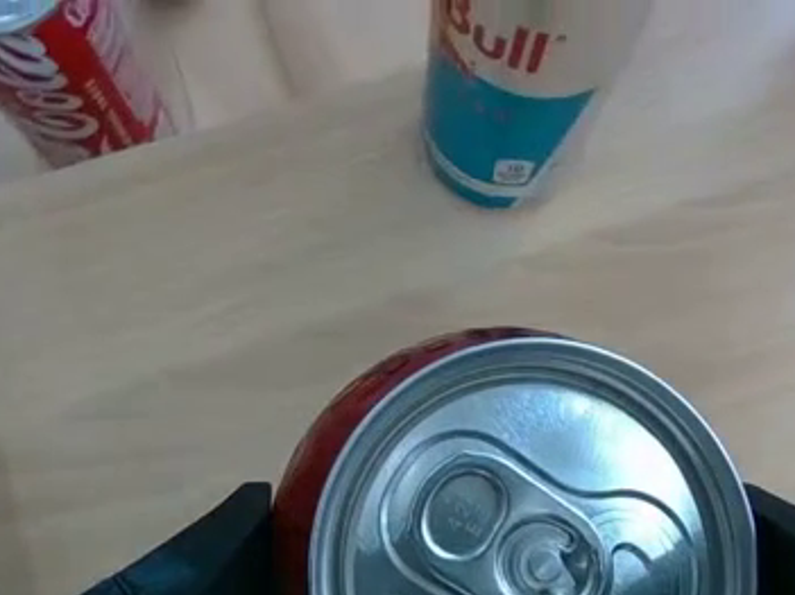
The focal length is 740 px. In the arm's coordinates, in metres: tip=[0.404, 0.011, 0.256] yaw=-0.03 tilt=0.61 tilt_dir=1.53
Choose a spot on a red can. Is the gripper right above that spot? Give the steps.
Red can: at (515, 587)
Where the gripper would land: (523, 521)
Error right in the image: about -0.003 m
Error up in the image: about -0.009 m
Image right, in the arm's axes = (cos(yaw), sin(yaw)) = (cos(-0.03), sin(-0.03)) = (1.000, -0.030)
Image up, in the arm's axes = (-sin(yaw), cos(yaw)) = (0.030, 1.000)
Move = error right * image right + error up * image up = -0.003 * (1.000, -0.030) + (-0.009) * (0.030, 1.000) = (-0.003, -0.009) m
New position = tip + move = (0.404, 0.011) + (-0.003, -0.009) = (0.401, 0.002) m
Distance to move = sqrt((-0.003)^2 + (-0.009)^2) = 0.009 m
Lined up (within 0.02 m)? 0.009 < 0.02, so yes
